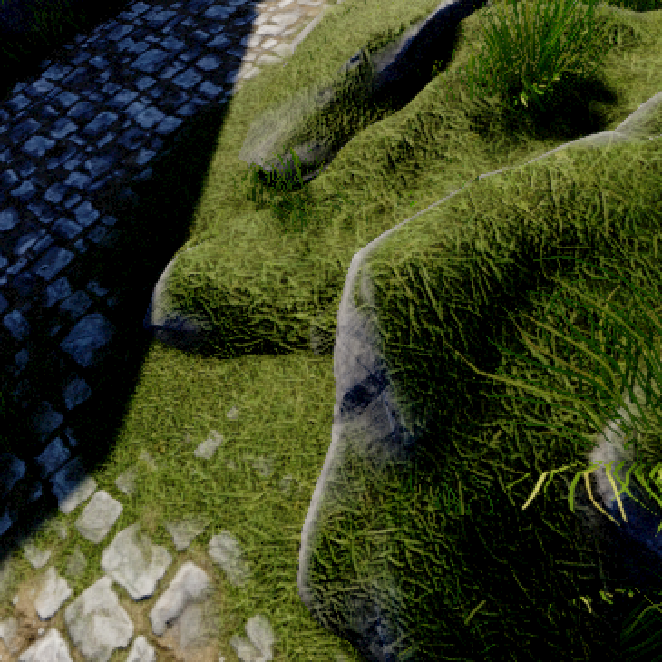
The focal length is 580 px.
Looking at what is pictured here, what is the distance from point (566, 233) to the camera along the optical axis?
279 cm

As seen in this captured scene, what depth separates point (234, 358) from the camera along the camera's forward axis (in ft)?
12.7

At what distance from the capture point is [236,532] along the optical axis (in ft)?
10.4

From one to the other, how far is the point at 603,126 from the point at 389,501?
10.0ft

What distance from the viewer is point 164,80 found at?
614 centimetres

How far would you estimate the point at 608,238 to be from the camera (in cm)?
279

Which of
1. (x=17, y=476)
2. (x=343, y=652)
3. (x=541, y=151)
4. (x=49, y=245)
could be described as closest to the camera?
(x=343, y=652)

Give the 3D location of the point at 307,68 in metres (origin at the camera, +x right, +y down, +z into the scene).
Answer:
(-0.24, -2.46, 5.31)

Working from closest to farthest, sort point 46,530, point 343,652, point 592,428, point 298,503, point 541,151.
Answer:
point 592,428
point 343,652
point 298,503
point 46,530
point 541,151

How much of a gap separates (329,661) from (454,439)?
1.16m

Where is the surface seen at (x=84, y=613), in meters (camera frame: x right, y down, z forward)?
(-1.34, 1.52, 3.06)

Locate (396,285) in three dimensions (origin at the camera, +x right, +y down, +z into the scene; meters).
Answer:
(0.29, -0.22, 2.77)

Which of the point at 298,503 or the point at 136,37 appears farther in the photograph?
the point at 136,37

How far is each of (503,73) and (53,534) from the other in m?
4.44

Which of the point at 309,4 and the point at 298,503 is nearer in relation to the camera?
the point at 298,503

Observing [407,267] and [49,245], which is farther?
[49,245]

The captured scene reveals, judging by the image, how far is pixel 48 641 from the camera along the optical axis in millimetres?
3014

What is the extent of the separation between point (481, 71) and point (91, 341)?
3494 mm

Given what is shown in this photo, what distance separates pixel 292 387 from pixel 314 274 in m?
0.83

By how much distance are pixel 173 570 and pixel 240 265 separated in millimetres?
2035

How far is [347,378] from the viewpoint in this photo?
2968mm

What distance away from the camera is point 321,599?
2.82m

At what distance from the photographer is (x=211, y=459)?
345 centimetres
